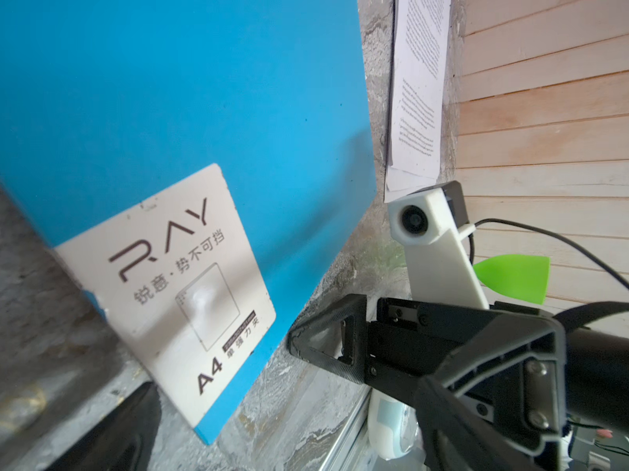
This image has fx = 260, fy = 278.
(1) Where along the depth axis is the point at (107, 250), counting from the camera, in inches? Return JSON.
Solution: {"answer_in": 2.7}
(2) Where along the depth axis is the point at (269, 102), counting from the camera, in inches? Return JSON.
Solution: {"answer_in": 4.8}
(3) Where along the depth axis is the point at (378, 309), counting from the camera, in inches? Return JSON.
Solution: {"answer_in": 9.3}
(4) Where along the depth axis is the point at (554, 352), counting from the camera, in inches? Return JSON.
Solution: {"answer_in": 5.2}
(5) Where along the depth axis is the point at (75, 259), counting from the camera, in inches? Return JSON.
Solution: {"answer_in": 2.4}
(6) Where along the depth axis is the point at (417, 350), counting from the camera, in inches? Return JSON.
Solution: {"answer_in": 7.7}
